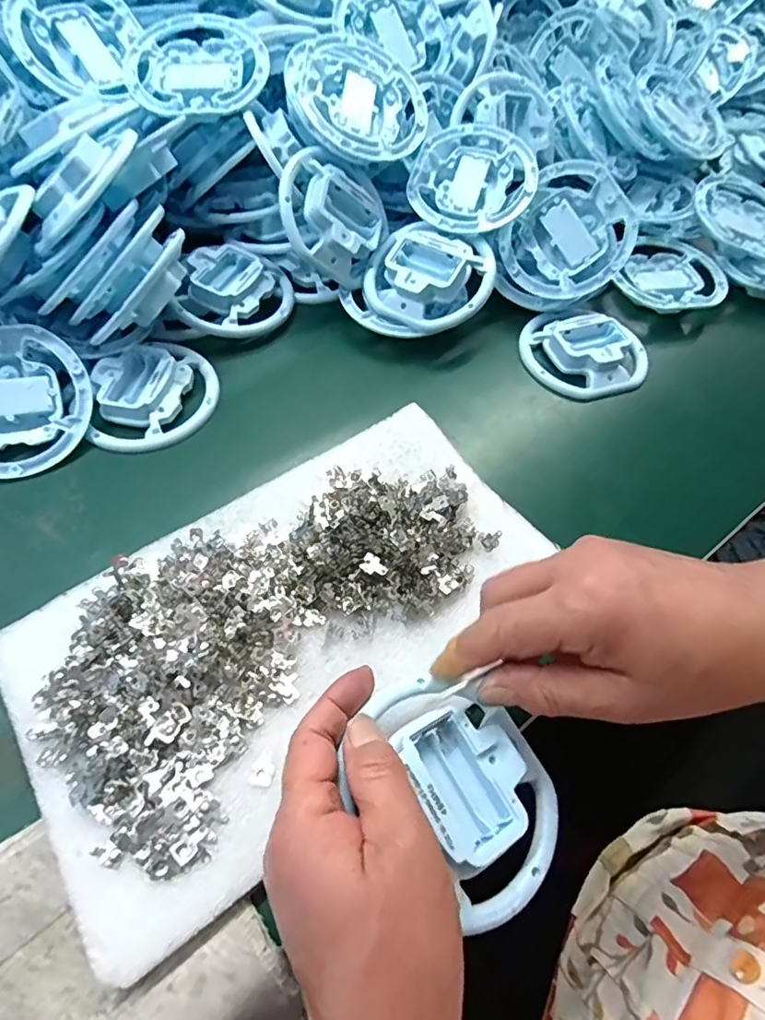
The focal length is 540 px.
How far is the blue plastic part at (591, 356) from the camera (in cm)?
44.4
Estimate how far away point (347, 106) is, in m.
0.415
